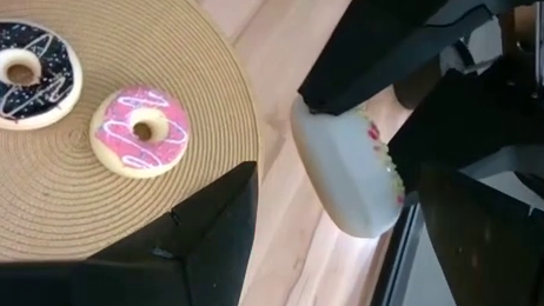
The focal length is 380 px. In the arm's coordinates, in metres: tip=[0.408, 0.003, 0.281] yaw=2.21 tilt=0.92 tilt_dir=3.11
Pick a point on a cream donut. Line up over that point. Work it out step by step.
Cream donut: pixel (139, 135)
Spot straight below the gripper: (349, 181)
Error right in the picture ≈ 0.009 m (as if seen from straight overhead; perspective puts the point's pixel left of the landing spot)
Error up in the picture ≈ 0.069 m
Picture right, in the arm's axes = (cos(yaw), sin(yaw)) = (cos(2.21), sin(2.21)) = (-0.597, 0.803)
Picture up, in the arm's axes = (-sin(yaw), cos(yaw)) = (-0.803, -0.597)
Move = error right × picture right + error up × picture up = 0.009 × (-0.597, 0.803) + 0.069 × (-0.803, -0.597) = (-0.061, -0.034) m
Target = tip + move = (0.408, 0.003) + (-0.061, -0.034) = (0.347, -0.031) m
Length of the move = √((-0.061)² + (-0.034)²) = 0.070 m
Lined up before moving (within 0.02 m)? 0.070 ≥ 0.02, so no
